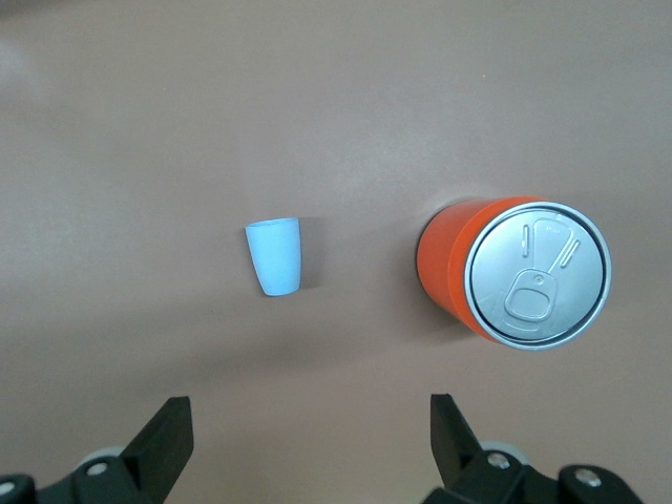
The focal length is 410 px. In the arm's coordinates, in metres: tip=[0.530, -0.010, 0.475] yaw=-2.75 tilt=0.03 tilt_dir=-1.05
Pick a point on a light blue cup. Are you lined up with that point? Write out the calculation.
Light blue cup: at (274, 240)
Spot straight below the gripper: (330, 266)
Error right in the picture: about -0.077 m
Error up in the picture: about 0.045 m
Picture right, in the arm's axes = (cos(yaw), sin(yaw)) = (cos(-2.75), sin(-2.75)) = (-0.924, -0.382)
Picture up, in the arm's axes = (-sin(yaw), cos(yaw)) = (0.382, -0.924)
Move = error right * picture right + error up * picture up = -0.077 * (-0.924, -0.382) + 0.045 * (0.382, -0.924) = (0.088, -0.012) m
New position = tip + move = (0.530, -0.010) + (0.088, -0.012) = (0.618, -0.022) m
Distance to move = sqrt(0.088^2 + (-0.012)^2) = 0.089 m
Lined up (within 0.02 m)? 0.089 >= 0.02, so no
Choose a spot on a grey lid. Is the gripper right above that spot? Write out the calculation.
Grey lid: at (538, 275)
Spot straight below the gripper: (330, 266)
Error right in the picture: about 0.230 m
Error up in the picture: about 0.009 m (measured in the arm's xy plane; from this camera angle, the point appears below the landing spot)
Picture right, in the arm's axes = (cos(yaw), sin(yaw)) = (cos(-2.75), sin(-2.75)) = (-0.924, -0.382)
Picture up, in the arm's axes = (-sin(yaw), cos(yaw)) = (0.382, -0.924)
Move = error right * picture right + error up * picture up = 0.230 * (-0.924, -0.382) + 0.009 * (0.382, -0.924) = (-0.209, -0.096) m
New position = tip + move = (0.530, -0.010) + (-0.209, -0.096) = (0.321, -0.106) m
Distance to move = sqrt((-0.209)^2 + (-0.096)^2) = 0.230 m
Lined up (within 0.02 m)? 0.230 >= 0.02, so no
